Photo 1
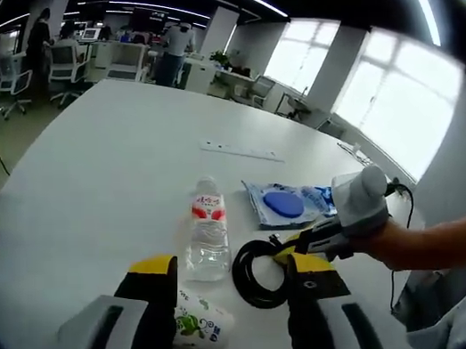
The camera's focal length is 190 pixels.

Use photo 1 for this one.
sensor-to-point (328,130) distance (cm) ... 227
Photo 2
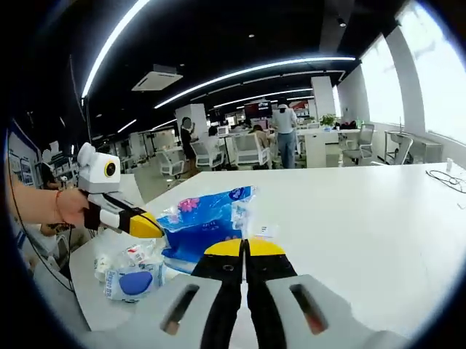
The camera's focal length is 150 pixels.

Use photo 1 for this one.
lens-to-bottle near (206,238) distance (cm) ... 21
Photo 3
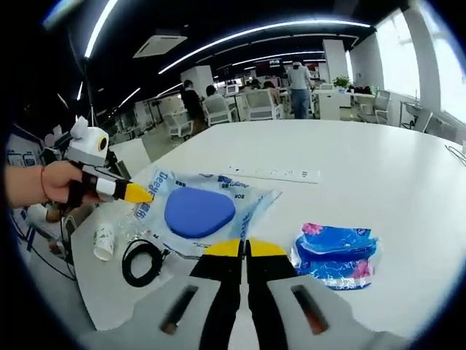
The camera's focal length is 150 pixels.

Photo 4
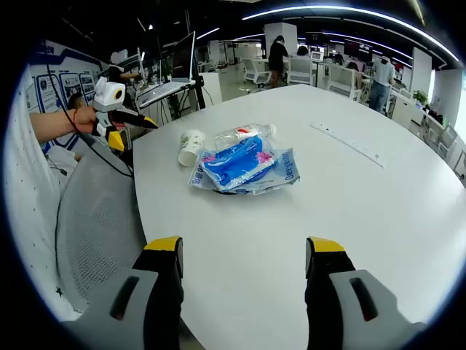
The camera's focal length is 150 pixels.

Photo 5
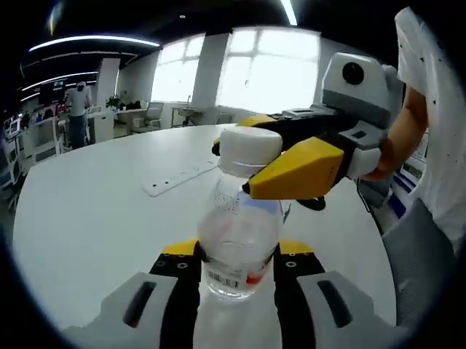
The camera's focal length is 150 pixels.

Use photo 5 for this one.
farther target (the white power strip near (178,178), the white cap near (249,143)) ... white power strip
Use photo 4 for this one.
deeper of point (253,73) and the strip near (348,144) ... point (253,73)
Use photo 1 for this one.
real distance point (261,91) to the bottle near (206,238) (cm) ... 327
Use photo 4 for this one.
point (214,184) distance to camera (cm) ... 29
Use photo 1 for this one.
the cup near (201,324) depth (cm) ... 13
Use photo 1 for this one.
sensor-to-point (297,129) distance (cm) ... 112
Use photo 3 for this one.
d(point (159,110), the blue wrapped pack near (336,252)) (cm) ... 626
